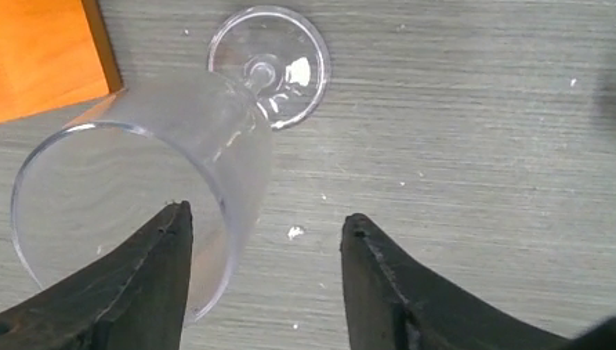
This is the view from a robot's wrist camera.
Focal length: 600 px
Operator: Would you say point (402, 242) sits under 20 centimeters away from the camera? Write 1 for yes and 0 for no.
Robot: 0
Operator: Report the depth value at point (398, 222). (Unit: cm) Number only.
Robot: 34.8
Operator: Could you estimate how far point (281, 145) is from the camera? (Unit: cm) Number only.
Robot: 34.2
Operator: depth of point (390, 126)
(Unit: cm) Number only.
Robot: 33.2
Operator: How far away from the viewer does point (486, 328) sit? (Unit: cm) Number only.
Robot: 7.7
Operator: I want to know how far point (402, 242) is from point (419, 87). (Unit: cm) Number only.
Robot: 9.0
